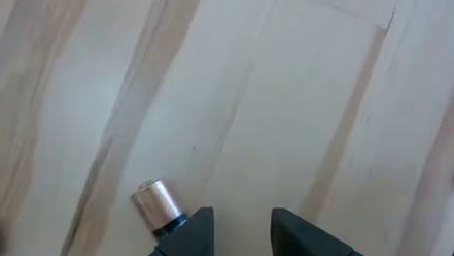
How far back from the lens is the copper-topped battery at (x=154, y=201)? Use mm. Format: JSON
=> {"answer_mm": 124}
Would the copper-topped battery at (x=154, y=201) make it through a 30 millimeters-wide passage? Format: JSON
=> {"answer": true}
